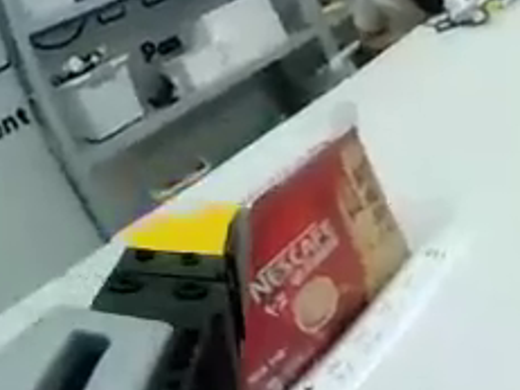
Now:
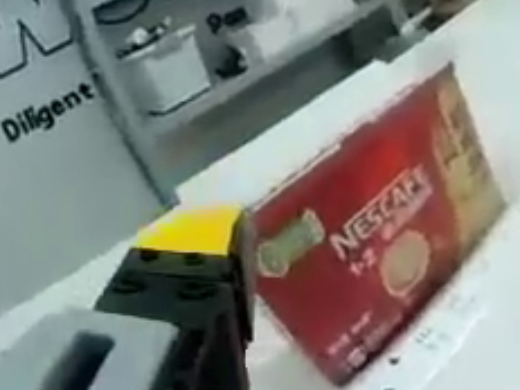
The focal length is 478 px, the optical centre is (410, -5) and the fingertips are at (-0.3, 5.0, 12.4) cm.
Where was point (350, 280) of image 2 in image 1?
[266, 319]
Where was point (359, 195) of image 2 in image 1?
[273, 243]
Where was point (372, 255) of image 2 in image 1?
[284, 298]
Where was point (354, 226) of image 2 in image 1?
[267, 273]
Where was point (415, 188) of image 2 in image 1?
[322, 239]
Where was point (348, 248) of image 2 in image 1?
[262, 292]
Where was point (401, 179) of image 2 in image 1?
[310, 231]
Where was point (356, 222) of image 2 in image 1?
[269, 269]
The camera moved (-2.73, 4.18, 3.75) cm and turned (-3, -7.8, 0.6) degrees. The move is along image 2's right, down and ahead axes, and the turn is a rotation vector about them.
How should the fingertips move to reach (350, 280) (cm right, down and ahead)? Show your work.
Same point in image 1: (266, 319)
Lens distortion: too large to triangulate
Depth by eye ≈ 29.3 cm
Right of the camera ≈ -4.3 cm
Down from the camera ≈ 20.1 cm
From the fingertips = (right, down, depth) - fingertips = (-4.3, 20.1, 29.3) - (-0.3, 5.0, 12.4) = (-4.0, 15.1, 16.9) cm
Would closing now pinch that exact spot? no
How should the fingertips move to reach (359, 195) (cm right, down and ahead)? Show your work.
Same point in image 1: (273, 243)
Lens distortion: too large to triangulate
Depth by eye ≈ 31.4 cm
Right of the camera ≈ -3.6 cm
Down from the camera ≈ 14.0 cm
From the fingertips = (right, down, depth) - fingertips = (-3.6, 14.0, 31.4) - (-0.3, 5.0, 12.4) = (-3.3, 9.0, 19.0) cm
Would closing now pinch that exact spot? no
